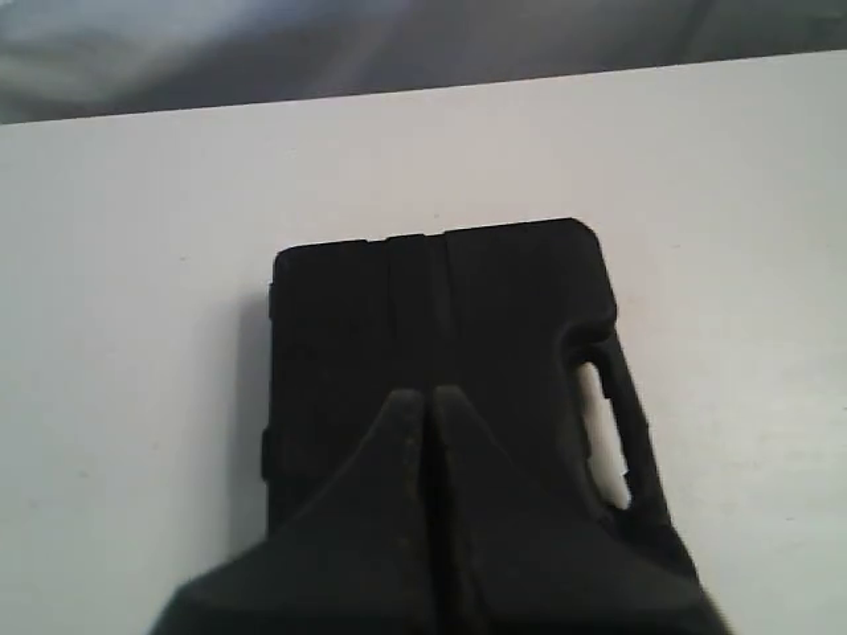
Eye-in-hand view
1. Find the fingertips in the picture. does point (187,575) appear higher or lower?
lower
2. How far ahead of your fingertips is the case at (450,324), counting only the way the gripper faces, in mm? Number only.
258
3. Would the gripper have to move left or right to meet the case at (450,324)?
right
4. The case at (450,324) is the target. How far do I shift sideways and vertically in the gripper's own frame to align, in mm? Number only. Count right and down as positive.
16, 86
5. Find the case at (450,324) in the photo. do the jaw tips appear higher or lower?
lower
